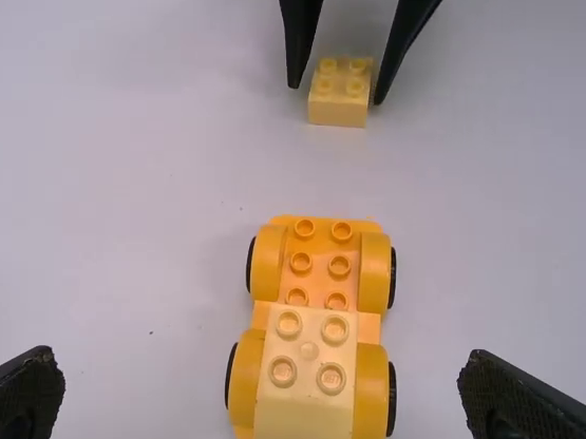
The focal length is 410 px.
Is a left pan the correct fix for the dark wheel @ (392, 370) being off-centre?
=> No
To bring the dark wheel to the middle of the view, should the viewport pan left or right?
=> Right
Would the dark wheel need a longer hook than the pale yellow block @ (338, 101) to pull it in to the camera?
=> No
Suppose we store range-from-camera for the dark wheel and the pale yellow block @ (338, 101). Which gets the minimum of the two ranges, the dark wheel or the pale yellow block @ (338, 101)?
=> The dark wheel
